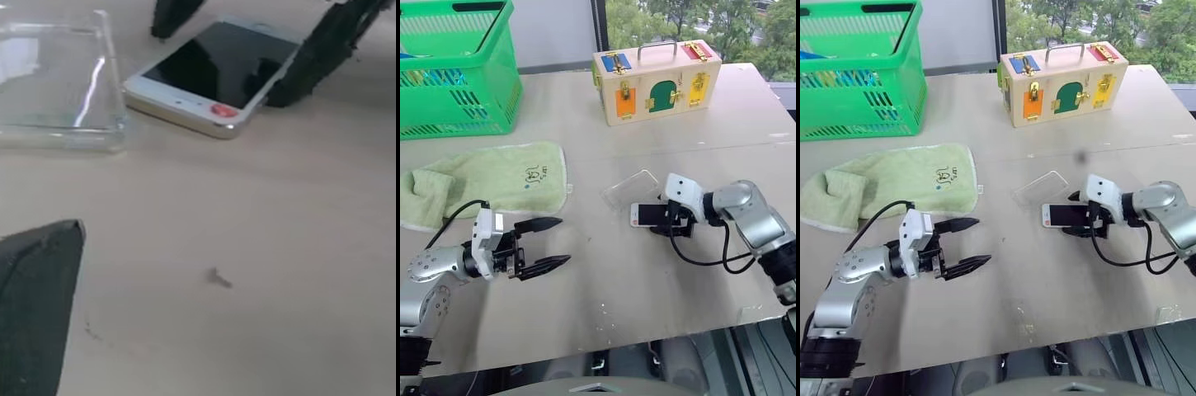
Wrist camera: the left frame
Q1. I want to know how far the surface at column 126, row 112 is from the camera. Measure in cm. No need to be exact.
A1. 23cm.

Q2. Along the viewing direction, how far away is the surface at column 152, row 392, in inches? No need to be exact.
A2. 5in.

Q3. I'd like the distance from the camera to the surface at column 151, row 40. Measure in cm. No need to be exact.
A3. 28cm.

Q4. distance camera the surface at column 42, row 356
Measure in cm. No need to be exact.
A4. 8cm.

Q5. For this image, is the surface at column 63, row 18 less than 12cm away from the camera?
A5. Nope.

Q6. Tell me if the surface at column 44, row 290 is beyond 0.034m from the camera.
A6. Yep.

